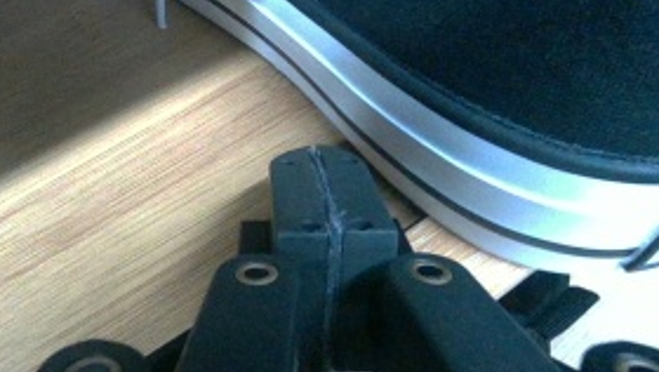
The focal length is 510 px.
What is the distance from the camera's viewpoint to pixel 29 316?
10.5 cm

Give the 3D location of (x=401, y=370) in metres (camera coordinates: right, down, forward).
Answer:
(0.009, 0.025, 0.071)

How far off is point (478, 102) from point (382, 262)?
0.04 meters

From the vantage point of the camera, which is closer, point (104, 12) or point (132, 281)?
point (132, 281)

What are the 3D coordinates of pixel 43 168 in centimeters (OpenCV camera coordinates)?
(-7.4, -0.5, 12.4)

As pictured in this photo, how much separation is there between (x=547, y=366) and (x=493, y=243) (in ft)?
0.20

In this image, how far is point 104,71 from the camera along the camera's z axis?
0.461ft

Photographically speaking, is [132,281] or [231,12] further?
[231,12]

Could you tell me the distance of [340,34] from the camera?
114mm

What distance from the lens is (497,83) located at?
0.343 ft

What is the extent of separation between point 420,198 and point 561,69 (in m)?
0.04

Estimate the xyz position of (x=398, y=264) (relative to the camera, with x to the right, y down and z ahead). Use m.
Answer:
(0.010, 0.011, 0.076)

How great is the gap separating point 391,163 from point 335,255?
0.05 m

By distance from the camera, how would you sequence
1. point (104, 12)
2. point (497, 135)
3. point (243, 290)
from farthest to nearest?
point (104, 12), point (497, 135), point (243, 290)

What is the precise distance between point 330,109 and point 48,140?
0.248 feet

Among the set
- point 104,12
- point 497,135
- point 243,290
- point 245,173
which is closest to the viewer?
point 243,290

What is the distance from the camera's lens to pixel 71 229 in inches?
4.54

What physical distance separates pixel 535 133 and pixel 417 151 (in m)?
0.02

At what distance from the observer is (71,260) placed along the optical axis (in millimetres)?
111

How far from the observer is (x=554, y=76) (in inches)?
3.95

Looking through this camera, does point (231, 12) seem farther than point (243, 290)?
Yes

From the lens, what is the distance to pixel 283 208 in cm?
8.4

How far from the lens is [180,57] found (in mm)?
143
